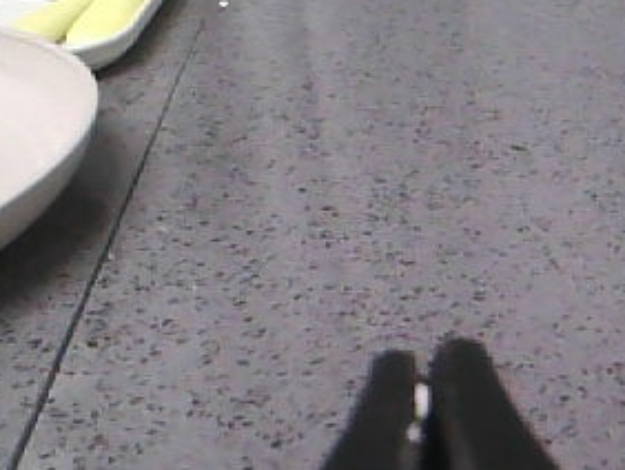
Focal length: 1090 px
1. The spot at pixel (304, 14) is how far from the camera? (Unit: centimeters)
~48.6 centimeters
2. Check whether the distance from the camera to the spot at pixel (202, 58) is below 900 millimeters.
yes
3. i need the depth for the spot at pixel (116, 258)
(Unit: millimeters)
~316 millimeters
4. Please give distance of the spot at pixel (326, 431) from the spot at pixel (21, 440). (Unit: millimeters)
~67 millimeters
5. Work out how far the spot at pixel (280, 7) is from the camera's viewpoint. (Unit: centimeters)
~49.3 centimeters
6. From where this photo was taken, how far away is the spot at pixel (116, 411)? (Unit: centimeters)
~25.9 centimeters
